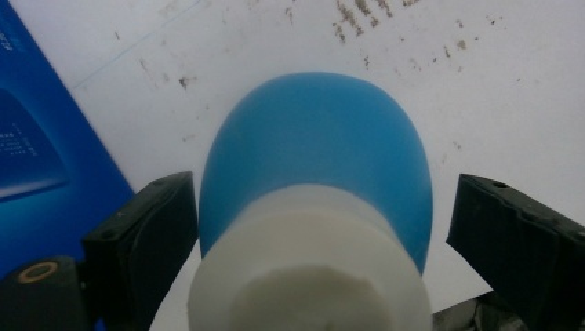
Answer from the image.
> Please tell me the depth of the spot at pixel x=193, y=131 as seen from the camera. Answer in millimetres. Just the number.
228
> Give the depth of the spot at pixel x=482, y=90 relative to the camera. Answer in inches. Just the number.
8.1
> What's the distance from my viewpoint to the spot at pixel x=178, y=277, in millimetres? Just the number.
258
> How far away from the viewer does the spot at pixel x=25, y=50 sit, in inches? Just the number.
8.2
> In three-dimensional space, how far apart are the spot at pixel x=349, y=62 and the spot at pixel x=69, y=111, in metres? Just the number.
0.207
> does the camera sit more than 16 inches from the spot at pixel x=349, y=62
no
